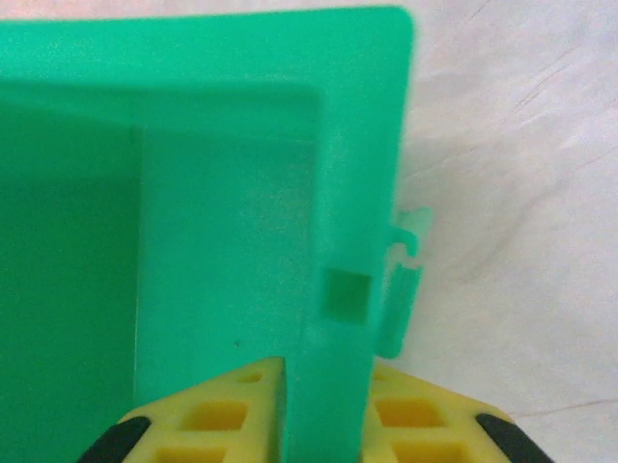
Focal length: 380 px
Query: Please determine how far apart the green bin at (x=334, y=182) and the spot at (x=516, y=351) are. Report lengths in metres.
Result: Roughly 0.098 metres.
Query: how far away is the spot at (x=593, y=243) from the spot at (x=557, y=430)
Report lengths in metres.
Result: Straight line: 0.057 metres.
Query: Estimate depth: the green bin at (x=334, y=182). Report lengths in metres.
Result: Around 0.048 metres.
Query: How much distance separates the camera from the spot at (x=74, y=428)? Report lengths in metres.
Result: 0.138 metres from the camera.
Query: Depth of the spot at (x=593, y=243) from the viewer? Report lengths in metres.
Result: About 0.103 metres.
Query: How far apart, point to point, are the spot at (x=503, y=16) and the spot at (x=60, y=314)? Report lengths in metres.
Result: Around 0.161 metres.
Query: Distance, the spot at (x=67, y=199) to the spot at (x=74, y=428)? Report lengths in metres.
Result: My estimate is 0.085 metres.
